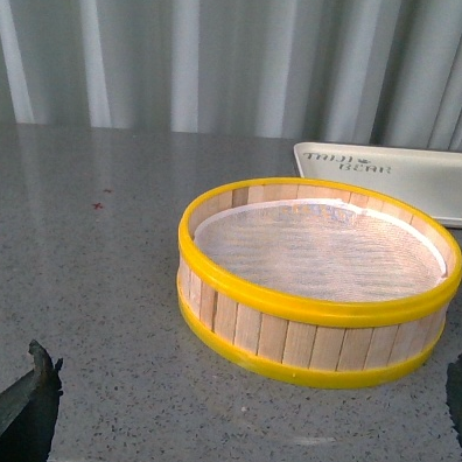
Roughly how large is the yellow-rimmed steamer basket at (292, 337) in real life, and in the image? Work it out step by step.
Real span: about 18.8 cm
Edges: (179, 263), (448, 302)
Apparent span = sqrt((448 - 179)^2 + (302 - 263)^2) = 272 px
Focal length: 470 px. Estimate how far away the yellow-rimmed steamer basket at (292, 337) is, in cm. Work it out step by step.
Distance from the camera = focal length * real span / apparent span = 470 * 18.8 / 272 = 32.5 cm
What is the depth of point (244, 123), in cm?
83.8
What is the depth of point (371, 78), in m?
0.754
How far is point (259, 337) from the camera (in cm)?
30.9
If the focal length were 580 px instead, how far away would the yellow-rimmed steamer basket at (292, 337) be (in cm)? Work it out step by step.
Distance from the camera = focal length * real span / apparent span = 580 * 18.8 / 272 = 40.1 cm
